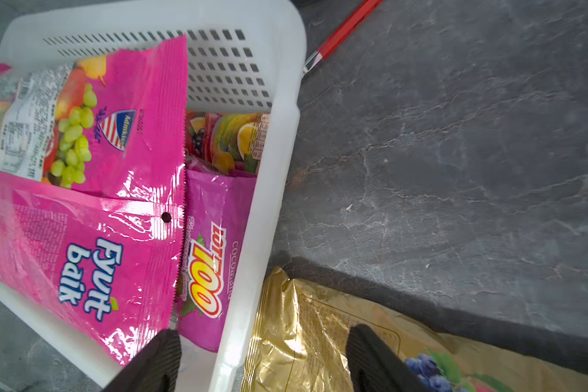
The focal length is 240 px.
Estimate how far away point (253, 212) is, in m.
0.15
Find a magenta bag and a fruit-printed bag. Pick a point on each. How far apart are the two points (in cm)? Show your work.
Magenta bag: pixel (219, 195), depth ≈ 16.5 cm
Fruit-printed bag: pixel (84, 253), depth ≈ 18.3 cm
Offset across the image ≈ 11.2 cm
Depth offset = 18.3 - 16.5 = 1.8 cm
Distance = √(offset across the image² + depth offset²) = √(11.2² + 1.8²) = 11.3 cm
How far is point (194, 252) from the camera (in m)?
0.18
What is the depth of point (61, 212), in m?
0.19
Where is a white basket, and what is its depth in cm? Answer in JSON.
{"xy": [245, 36], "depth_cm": 16.2}
